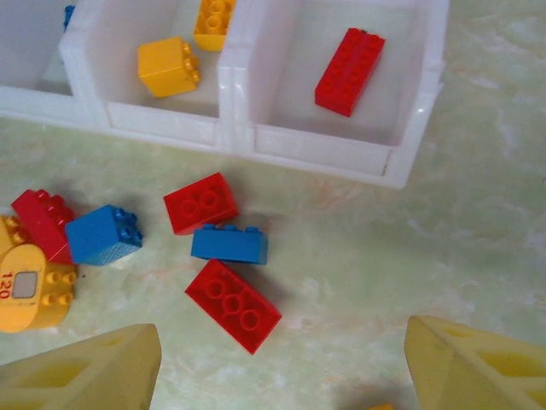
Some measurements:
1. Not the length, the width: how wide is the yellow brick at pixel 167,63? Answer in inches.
About 2 in.
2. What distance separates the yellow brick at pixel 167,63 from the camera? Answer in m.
About 0.27 m.
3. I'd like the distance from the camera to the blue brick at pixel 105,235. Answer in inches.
About 10 in.
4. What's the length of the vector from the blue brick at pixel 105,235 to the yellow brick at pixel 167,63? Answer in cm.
About 14 cm.
